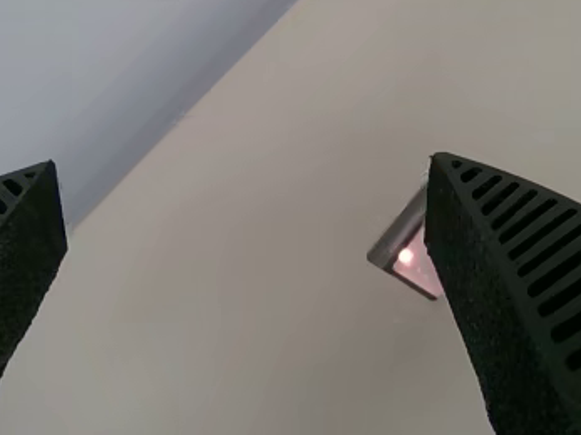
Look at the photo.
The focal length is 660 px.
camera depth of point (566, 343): 85 millimetres.
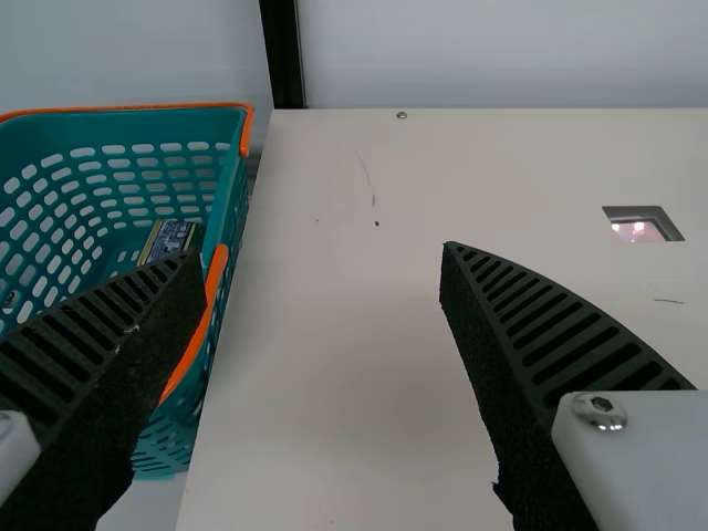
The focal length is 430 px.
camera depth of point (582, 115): 547 millimetres.
